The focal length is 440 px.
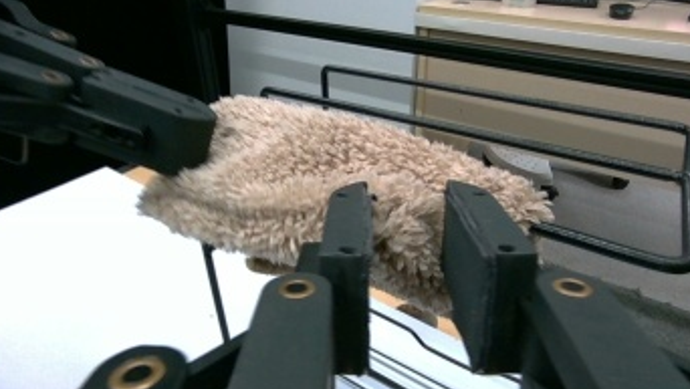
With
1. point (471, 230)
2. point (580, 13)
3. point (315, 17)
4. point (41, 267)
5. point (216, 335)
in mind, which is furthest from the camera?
point (315, 17)

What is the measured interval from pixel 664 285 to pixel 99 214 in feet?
4.965

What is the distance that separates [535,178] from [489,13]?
0.767 metres

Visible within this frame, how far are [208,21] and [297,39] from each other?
33.9 cm

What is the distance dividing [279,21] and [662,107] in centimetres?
108.9

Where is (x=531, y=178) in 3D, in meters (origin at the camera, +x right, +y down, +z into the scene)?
(0.762, -0.066, 1.746)

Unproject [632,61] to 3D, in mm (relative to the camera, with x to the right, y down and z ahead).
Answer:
(733, -340, 1068)

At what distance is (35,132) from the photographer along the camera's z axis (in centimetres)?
13.8

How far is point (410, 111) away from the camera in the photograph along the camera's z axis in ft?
5.067

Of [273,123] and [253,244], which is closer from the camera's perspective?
[253,244]

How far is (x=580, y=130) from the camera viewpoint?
1258 millimetres

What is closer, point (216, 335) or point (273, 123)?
point (273, 123)

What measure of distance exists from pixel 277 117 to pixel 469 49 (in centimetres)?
94.5

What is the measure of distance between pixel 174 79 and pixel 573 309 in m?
1.825

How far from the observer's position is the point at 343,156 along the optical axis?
149 mm

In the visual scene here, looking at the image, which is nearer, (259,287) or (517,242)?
(517,242)

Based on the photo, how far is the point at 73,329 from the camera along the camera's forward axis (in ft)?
1.435

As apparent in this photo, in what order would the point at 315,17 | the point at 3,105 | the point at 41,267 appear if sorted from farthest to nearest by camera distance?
1. the point at 315,17
2. the point at 41,267
3. the point at 3,105

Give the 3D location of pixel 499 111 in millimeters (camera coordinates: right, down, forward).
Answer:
(498, -267, 1384)

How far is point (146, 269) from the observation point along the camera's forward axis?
20.10 inches

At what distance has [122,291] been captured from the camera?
480 millimetres

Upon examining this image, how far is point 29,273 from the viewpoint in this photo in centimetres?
51.0

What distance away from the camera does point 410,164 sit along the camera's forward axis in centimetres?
13.6
